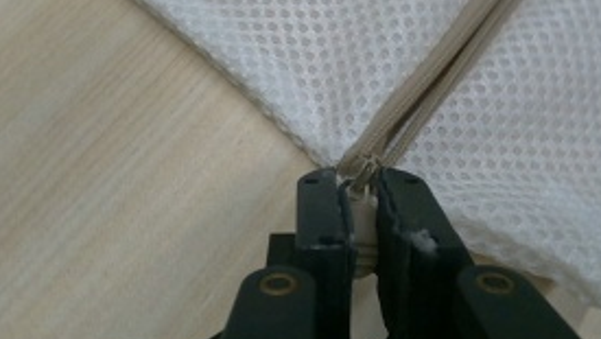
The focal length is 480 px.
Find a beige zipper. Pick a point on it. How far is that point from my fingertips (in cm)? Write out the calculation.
Where the fingertips would meet: at (359, 206), depth ≈ 11.4 cm
Beige zipper: at (381, 145), depth ≈ 15.0 cm
Ahead = object depth - fingertip depth = 15.0 - 11.4 = 3.6 cm
Right of the fingertips ≈ 1.0 cm
Down from the fingertips ≈ -1.7 cm
Distance = √(ahead² + right² + down²) = √(3.6² + 1.0² + (-1.7)²) = 4.1 cm
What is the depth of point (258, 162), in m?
0.156
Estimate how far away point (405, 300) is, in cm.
8.0
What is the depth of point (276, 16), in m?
0.157
